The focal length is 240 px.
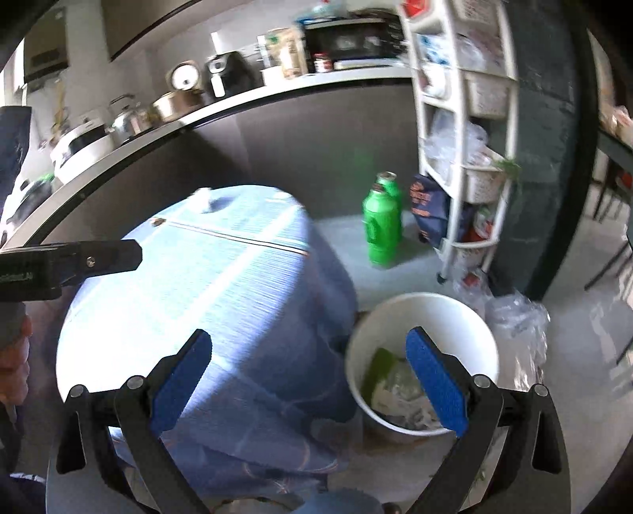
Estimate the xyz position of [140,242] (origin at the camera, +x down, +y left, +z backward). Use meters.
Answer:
(-0.050, 0.377, -0.444)

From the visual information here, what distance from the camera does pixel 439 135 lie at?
723mm

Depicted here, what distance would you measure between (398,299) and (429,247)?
835 mm

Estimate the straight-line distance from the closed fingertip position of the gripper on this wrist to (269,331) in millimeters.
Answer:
100

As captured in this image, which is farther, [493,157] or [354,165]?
[354,165]

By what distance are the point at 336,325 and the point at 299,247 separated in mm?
164

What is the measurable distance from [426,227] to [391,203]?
165mm

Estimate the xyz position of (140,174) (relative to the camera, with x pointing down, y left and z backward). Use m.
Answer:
(-0.368, 0.691, -0.761)

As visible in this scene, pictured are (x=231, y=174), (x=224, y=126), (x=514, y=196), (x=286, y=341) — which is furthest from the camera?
(x=231, y=174)

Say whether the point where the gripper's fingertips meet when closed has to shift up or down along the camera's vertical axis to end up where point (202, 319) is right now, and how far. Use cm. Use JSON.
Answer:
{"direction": "down", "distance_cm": 2.2}

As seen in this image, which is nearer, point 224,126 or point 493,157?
point 493,157

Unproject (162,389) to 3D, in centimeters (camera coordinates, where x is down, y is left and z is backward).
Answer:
(4.1, 4.9, -6.3)

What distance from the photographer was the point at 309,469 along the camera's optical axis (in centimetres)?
30.7

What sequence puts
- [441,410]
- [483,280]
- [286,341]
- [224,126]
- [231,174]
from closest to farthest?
[441,410], [286,341], [483,280], [224,126], [231,174]

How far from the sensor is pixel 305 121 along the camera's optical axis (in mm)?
961

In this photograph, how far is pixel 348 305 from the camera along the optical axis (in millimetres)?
435

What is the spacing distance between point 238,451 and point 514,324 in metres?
0.749

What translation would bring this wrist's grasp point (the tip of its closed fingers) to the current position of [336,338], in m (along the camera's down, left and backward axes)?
(0.084, -0.043, -0.262)

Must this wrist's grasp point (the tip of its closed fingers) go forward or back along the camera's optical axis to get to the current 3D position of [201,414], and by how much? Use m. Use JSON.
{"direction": "forward", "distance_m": 0.041}

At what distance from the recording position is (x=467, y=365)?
283 mm

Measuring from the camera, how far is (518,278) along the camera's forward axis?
59.5 cm

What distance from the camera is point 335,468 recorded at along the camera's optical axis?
399mm

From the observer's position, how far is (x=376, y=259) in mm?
1004

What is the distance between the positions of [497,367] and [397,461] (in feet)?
1.562

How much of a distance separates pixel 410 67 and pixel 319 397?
1.197 metres

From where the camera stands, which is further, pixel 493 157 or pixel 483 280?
pixel 483 280

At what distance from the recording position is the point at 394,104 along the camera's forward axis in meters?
0.858
